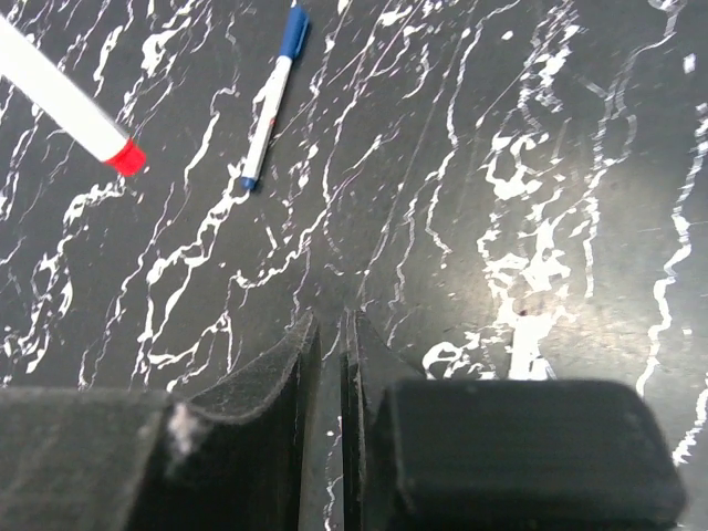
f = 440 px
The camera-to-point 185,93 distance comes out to 34.7cm.
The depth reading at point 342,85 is 30.5cm.
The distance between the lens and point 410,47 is 29.5cm.
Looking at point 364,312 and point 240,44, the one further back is point 240,44.
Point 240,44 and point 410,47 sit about 13.8cm from each other.
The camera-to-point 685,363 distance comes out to 21.7cm.
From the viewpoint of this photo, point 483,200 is 26.2cm away.
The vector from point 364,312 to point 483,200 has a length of 9.9cm.
